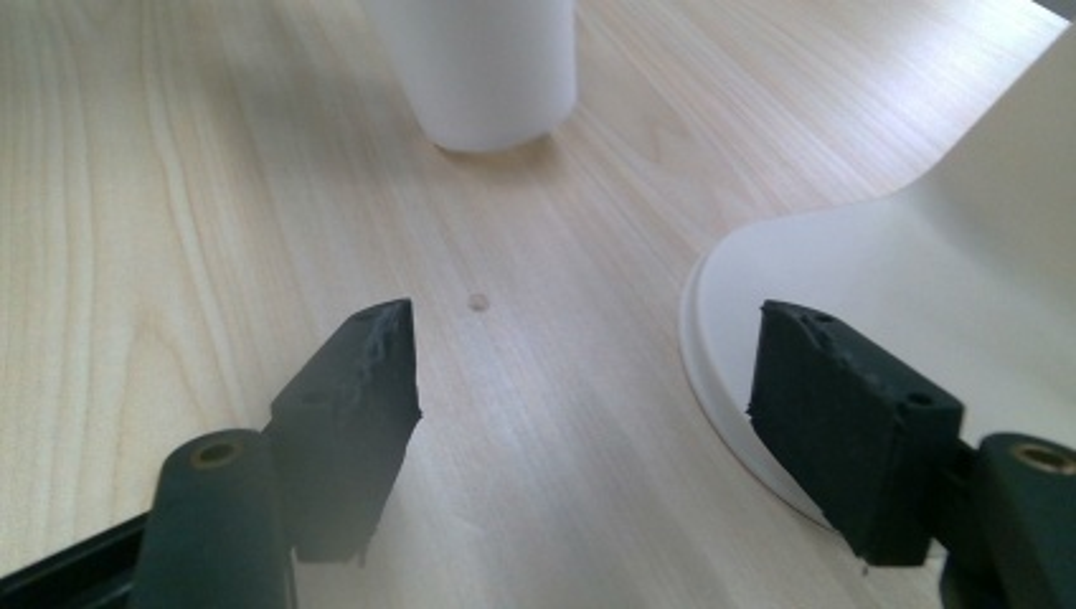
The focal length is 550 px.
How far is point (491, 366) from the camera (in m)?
0.144
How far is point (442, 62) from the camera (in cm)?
17.0
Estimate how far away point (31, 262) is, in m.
0.143
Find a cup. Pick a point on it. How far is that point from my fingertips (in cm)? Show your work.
Where the fingertips would meet: pixel (580, 336), depth ≈ 11.2 cm
Cup: pixel (480, 52), depth ≈ 16.8 cm
Forward = object depth - fingertip depth = 16.8 - 11.2 = 5.6 cm
Right of the fingertips ≈ -2.6 cm
Down from the fingertips ≈ -8.3 cm
Distance = sqrt(forward^2 + right^2 + down^2) = sqrt(5.6^2 + (-2.6)^2 + (-8.3)^2) = 10.3 cm
